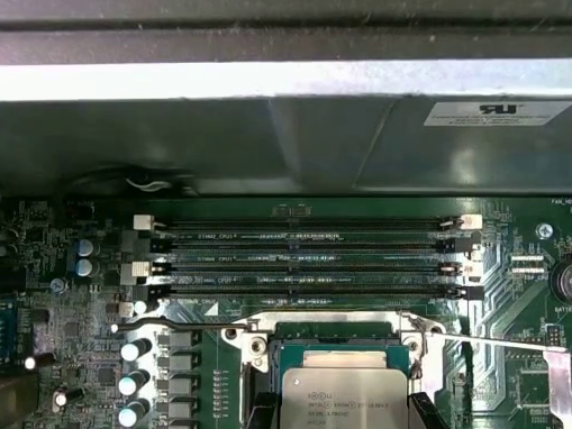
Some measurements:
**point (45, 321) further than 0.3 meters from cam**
No.

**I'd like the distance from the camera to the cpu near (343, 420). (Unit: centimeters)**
14.7 centimeters.

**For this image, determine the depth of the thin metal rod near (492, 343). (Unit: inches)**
7.7 inches.

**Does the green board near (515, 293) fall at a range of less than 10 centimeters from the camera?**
No.

